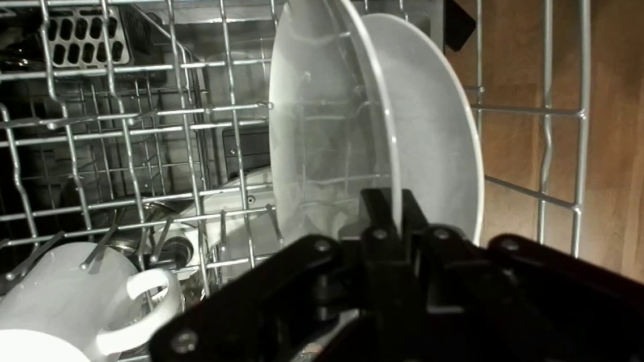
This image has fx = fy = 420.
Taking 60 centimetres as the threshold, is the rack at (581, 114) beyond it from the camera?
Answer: Nope.
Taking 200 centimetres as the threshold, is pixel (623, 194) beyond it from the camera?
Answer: Nope.
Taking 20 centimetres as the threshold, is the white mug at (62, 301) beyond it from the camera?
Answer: Yep.
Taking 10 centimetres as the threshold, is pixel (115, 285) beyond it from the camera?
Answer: Yep.
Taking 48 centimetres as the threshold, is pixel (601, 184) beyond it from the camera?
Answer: Yep.
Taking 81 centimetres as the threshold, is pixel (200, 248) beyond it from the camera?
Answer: Nope.
